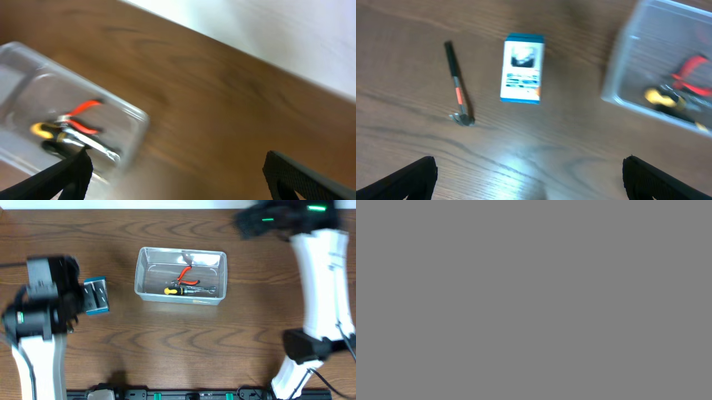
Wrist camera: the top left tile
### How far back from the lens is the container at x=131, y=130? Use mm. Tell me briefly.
The range from the camera to the container at x=131, y=130 is 431 mm.

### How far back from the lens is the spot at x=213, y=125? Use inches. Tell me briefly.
The spot at x=213, y=125 appears at a camera distance of 17.7 in.

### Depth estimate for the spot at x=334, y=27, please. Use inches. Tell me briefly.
The depth of the spot at x=334, y=27 is 13.8 in.

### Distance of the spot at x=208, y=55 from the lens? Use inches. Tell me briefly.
The spot at x=208, y=55 appears at a camera distance of 19.3 in.

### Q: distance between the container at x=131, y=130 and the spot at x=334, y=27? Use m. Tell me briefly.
The 3D distance between the container at x=131, y=130 and the spot at x=334, y=27 comes to 0.478 m.

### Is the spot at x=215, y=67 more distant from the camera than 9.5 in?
Yes

